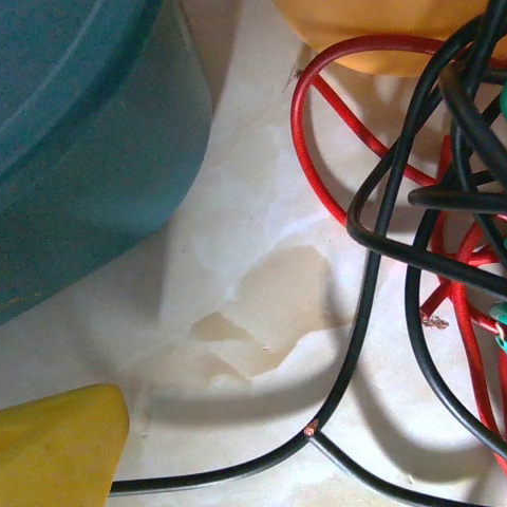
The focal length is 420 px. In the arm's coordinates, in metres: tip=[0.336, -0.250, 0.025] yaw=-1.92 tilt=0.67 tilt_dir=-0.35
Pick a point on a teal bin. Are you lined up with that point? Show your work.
Teal bin: pixel (97, 115)
Where the gripper would land if it went straight down: (318, 403)
Offset right in the image ≈ -0.028 m
Offset up in the image ≈ 0.042 m
Image right, in the arm's axes = (cos(yaw), sin(yaw)) = (cos(-1.92), sin(-1.92)) = (-0.342, -0.940)
Image up, in the arm's axes = (-sin(yaw), cos(yaw)) = (0.940, -0.342)
Move = offset right · image right + offset up · image up = -0.028 · (-0.342, -0.940) + 0.042 · (0.940, -0.342) = (0.049, 0.012) m
Target = tip + move = (0.336, -0.250) + (0.049, 0.012) = (0.385, -0.238) m
Distance to move = √(0.049² + 0.012²) = 0.050 m
Lined up (within 0.02 m)? 0.050 ≥ 0.02, so no
